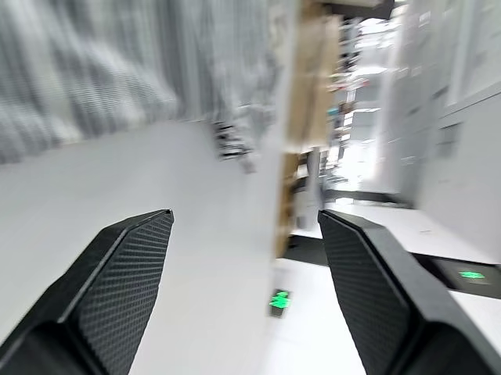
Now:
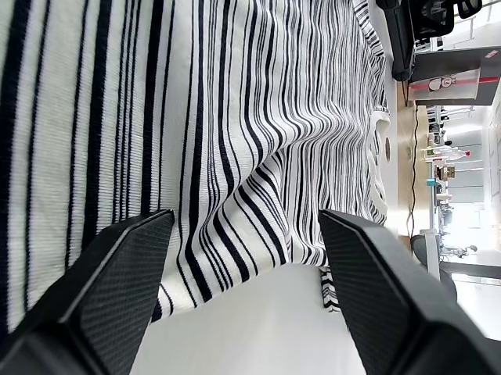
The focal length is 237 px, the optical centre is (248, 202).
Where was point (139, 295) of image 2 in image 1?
on the gripper
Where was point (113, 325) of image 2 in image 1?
on the gripper
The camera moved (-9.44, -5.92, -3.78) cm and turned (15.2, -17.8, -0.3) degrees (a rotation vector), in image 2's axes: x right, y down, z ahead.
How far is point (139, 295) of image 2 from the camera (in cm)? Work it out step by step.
Same point in image 1: it moves with the camera, so can't triangulate
Estimated depth ≈ 7.3 cm
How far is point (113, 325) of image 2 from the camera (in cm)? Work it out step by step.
Same point in image 1: it moves with the camera, so can't triangulate
Estimated depth ≈ 6.1 cm
